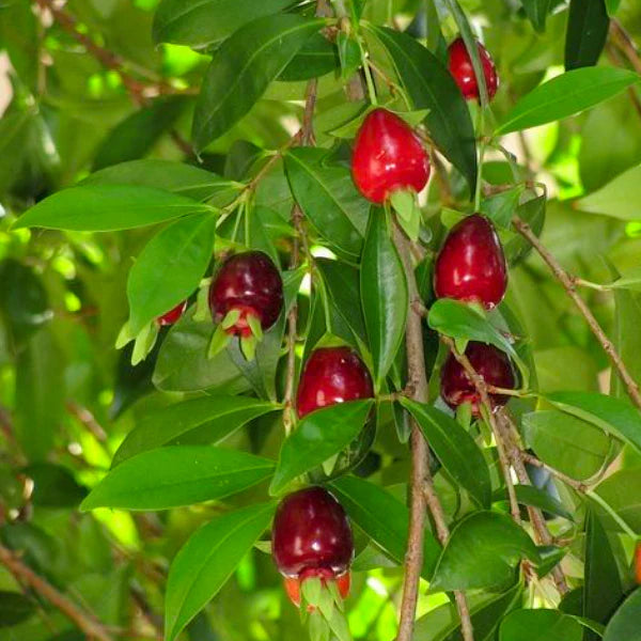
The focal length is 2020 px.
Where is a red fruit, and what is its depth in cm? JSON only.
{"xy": [471, 264], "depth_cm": 45.9}
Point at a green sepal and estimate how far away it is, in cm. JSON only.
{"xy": [144, 342], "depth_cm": 47.7}
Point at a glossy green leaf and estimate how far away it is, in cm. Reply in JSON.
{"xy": [108, 208], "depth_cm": 47.4}
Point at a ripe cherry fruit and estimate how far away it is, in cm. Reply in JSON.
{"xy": [312, 543], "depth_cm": 43.9}
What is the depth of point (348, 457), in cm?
46.9
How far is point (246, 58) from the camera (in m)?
0.51
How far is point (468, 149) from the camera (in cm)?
49.6
